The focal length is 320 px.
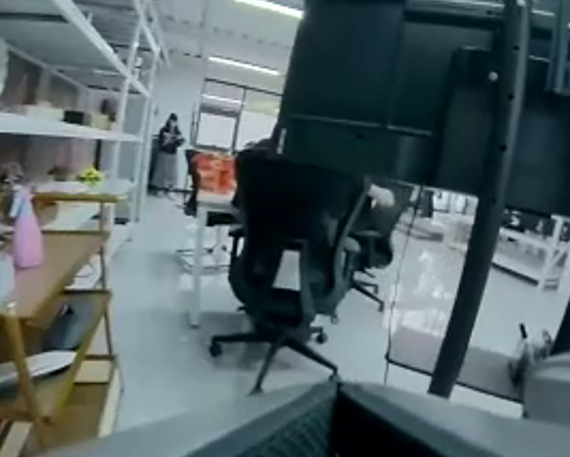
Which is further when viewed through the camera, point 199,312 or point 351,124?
point 199,312

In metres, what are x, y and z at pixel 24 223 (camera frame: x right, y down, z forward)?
(-0.632, -0.011, 0.683)

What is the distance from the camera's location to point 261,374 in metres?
1.298

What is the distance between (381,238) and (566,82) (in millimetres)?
1765

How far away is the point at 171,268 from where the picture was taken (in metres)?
2.522

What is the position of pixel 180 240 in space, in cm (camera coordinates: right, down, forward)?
(-107.1, 12.1, 325.9)

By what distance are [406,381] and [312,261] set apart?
813mm

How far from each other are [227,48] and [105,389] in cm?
445.7

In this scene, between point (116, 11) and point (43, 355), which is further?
point (116, 11)

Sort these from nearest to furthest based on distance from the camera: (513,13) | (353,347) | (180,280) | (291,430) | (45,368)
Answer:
(291,430)
(513,13)
(45,368)
(353,347)
(180,280)

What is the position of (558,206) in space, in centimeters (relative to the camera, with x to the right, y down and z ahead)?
(50.6, -4.1, 47.5)

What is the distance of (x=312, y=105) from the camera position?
741 mm

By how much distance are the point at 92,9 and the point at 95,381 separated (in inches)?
86.37

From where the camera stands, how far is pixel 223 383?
1.330 m

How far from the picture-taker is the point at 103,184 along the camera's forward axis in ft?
6.259

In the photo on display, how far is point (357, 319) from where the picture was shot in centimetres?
208.3

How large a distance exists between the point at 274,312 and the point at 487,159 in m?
0.989

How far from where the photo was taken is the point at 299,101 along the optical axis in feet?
2.489

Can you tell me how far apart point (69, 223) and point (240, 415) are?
5.282 feet

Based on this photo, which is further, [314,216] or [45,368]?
[314,216]

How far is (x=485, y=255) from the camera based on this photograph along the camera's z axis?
1.596ft

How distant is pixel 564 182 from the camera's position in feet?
1.537

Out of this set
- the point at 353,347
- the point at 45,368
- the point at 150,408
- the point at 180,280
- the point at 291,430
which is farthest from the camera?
the point at 180,280
